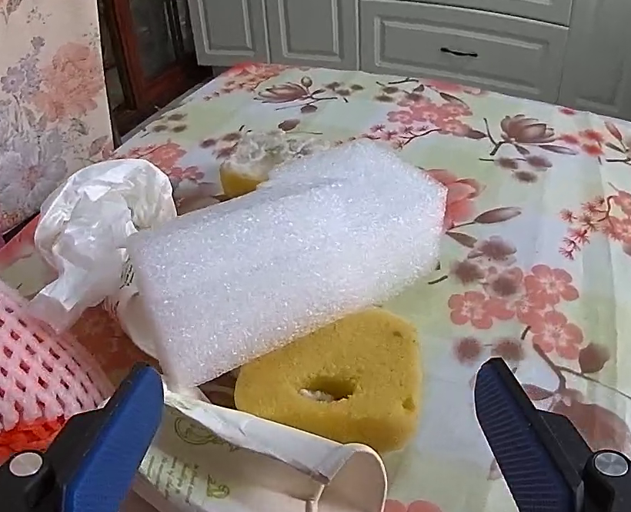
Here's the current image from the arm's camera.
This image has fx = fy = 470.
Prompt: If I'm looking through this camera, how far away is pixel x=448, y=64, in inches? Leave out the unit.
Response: 59.1

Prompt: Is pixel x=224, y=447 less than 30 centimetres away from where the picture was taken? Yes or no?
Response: yes

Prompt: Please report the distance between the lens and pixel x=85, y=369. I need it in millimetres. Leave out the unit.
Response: 158

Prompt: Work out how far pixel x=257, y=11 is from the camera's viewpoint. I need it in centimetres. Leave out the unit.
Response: 165.8

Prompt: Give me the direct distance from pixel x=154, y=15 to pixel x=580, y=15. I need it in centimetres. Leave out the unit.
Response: 175.9

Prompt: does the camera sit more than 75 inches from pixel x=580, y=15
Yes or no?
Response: no

